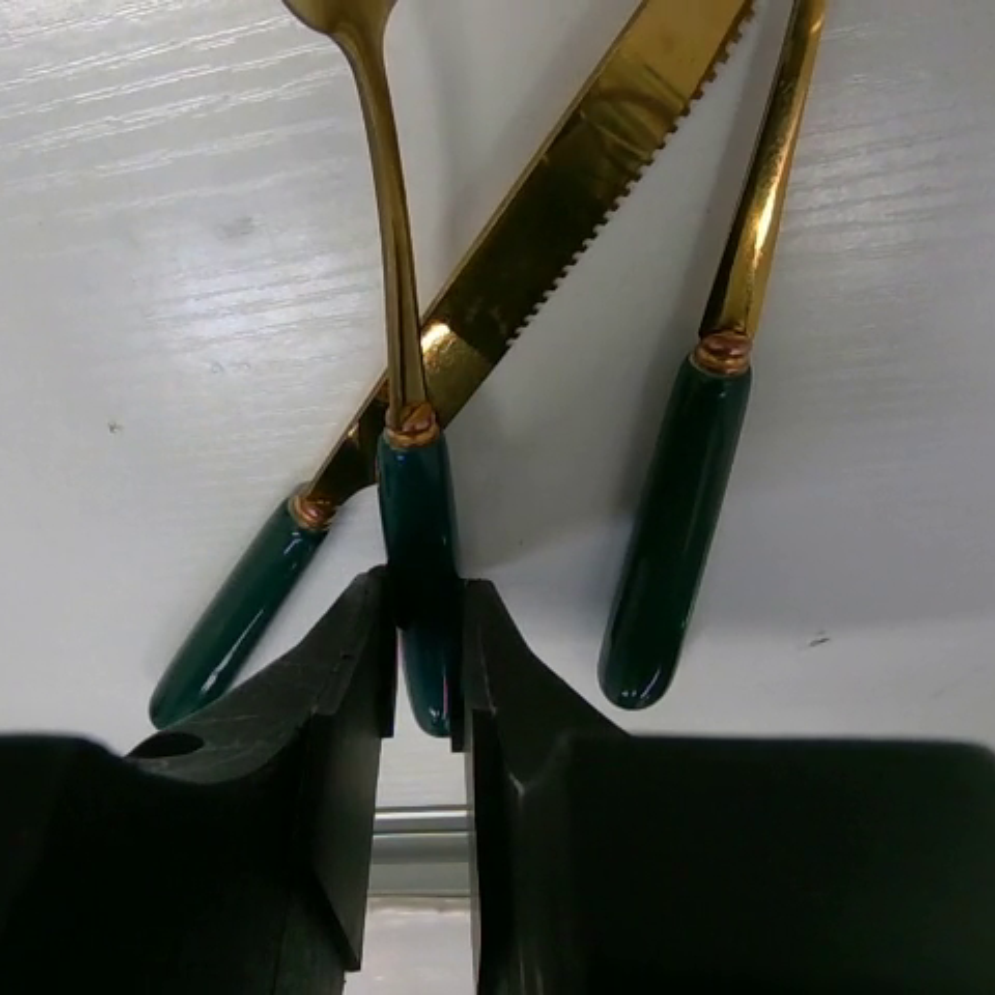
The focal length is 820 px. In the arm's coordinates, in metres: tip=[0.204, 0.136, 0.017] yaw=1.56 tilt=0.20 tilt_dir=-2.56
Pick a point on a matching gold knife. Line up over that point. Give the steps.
Matching gold knife: at (672, 46)
Where the gripper would land: (426, 596)
Offset right in the picture ≈ 0.031 m
Offset up in the picture ≈ 0.089 m
Picture right, in the arm's axes = (cos(yaw), sin(yaw)) = (cos(1.56), sin(1.56)) = (0.011, 1.000)
Picture up, in the arm's axes = (-sin(yaw), cos(yaw)) = (-1.000, 0.011)
Move = offset right × picture right + offset up × picture up = 0.031 × (0.011, 1.000) + 0.089 × (-1.000, 0.011) = (-0.089, 0.032) m
Goal = tip + move = (0.204, 0.136) + (-0.089, 0.032) = (0.115, 0.168) m
Distance to move = √((-0.089)² + 0.032²) = 0.095 m
Lined up before the move (within 0.02 m)? 0.095 ≥ 0.02, so no
